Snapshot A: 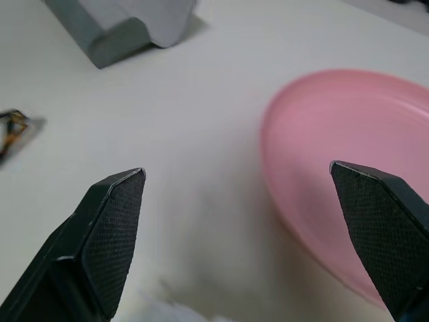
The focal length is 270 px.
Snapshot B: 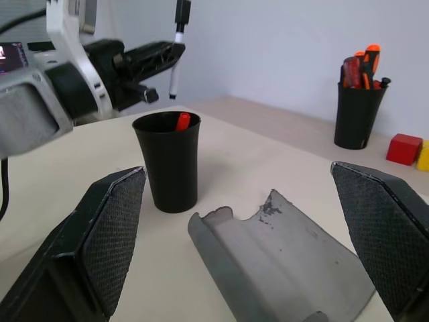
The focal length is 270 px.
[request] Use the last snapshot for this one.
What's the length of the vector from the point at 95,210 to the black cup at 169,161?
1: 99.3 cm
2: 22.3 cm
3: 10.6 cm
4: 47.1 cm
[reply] 2
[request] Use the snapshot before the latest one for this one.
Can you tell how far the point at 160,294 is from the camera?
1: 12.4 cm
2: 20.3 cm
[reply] 1
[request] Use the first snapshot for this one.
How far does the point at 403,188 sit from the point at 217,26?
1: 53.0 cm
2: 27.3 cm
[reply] 2
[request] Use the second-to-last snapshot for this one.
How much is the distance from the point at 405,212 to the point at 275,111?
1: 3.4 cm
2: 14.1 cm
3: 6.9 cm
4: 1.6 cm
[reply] 2
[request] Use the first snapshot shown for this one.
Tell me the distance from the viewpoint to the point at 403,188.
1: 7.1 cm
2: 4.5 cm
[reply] 1
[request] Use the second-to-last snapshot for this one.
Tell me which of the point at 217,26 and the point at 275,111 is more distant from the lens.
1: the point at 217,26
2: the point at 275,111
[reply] 1
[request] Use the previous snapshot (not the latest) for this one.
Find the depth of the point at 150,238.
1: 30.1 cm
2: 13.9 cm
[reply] 2
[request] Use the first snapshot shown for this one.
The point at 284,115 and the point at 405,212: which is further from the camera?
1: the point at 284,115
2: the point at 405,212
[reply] 1
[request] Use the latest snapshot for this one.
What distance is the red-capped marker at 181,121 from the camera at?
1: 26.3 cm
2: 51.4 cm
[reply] 1
